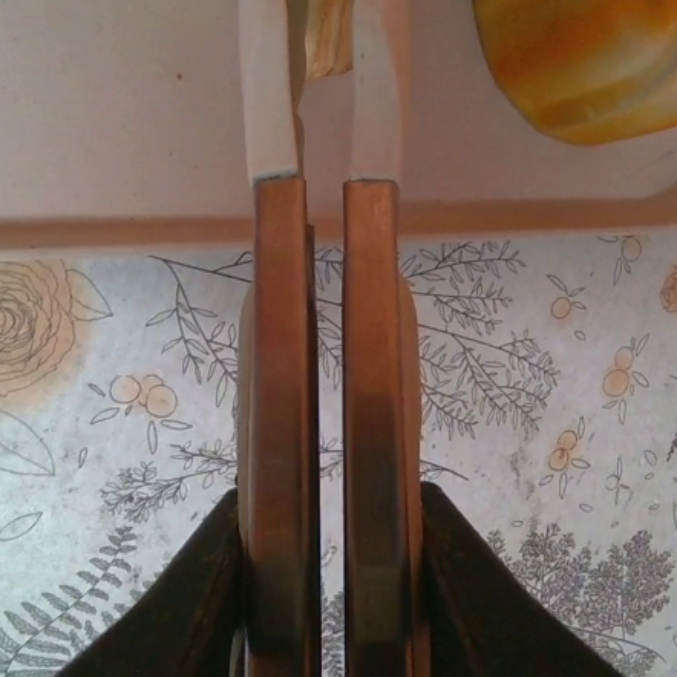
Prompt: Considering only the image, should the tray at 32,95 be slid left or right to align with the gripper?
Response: right

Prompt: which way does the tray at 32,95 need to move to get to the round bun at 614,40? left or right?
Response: right

